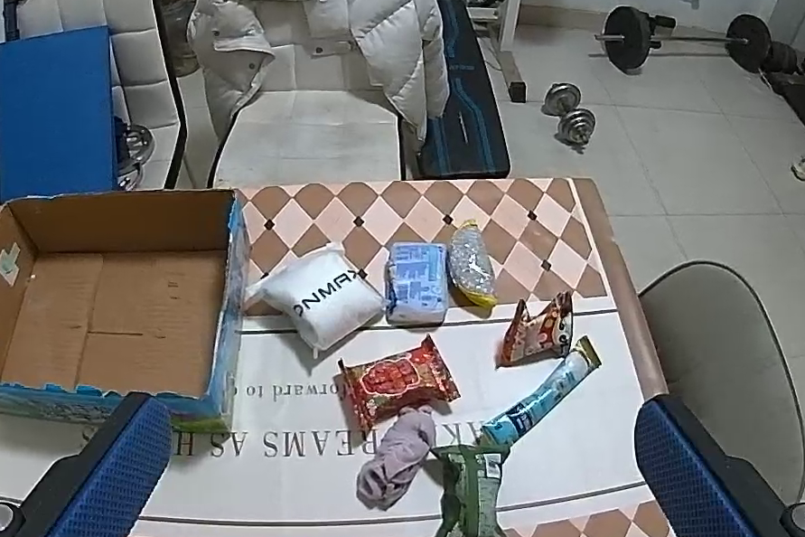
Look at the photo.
Q1. If only the left half of the picture were blacked out, would the blue tube be mostly blacked out too?
A1. no

Q2. To help someone find the blue tube, should I tell them to look left of the white pouch in the image?
A2. no

